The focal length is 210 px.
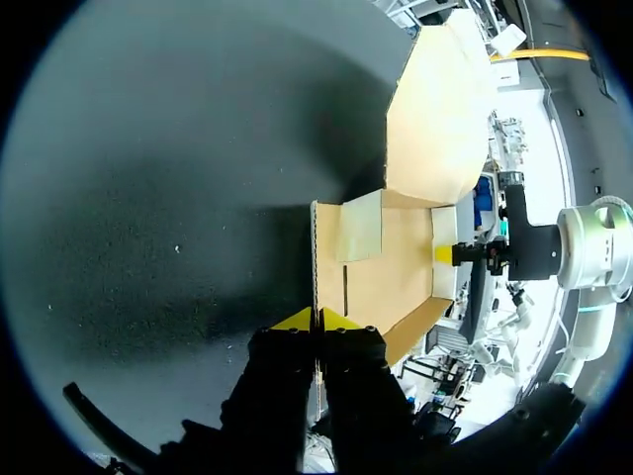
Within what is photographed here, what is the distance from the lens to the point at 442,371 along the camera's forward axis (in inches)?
54.14

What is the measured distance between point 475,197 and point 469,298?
3262 mm

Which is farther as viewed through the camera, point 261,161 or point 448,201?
point 448,201

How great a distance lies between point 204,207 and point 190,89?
7.4 cm

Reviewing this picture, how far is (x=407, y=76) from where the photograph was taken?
0.245ft

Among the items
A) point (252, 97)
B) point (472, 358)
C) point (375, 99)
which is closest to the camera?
point (252, 97)

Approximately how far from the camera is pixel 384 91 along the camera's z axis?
0.674 ft

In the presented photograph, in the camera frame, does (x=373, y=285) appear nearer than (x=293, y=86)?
No

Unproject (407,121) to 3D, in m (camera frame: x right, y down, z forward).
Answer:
(0.049, -0.060, 0.095)

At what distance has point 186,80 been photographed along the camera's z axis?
0.081 meters

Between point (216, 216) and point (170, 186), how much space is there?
1.19 inches

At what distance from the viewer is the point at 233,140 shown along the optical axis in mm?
105

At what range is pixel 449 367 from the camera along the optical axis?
2841 millimetres

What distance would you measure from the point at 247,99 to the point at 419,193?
0.492ft

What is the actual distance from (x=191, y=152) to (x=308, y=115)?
0.288ft

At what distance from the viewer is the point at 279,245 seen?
12.6 centimetres

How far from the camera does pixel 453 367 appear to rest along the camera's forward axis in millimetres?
2793

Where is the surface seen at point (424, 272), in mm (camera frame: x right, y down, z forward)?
(143, 54, 250)

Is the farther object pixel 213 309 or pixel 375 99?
pixel 375 99

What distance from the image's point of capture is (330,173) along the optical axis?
0.495 feet

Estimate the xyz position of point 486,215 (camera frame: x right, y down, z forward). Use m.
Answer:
(3.322, -0.332, 3.143)

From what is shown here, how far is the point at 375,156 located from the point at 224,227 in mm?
150

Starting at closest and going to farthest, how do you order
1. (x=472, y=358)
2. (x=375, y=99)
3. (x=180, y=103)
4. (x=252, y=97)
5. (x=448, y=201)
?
(x=180, y=103) → (x=252, y=97) → (x=375, y=99) → (x=448, y=201) → (x=472, y=358)
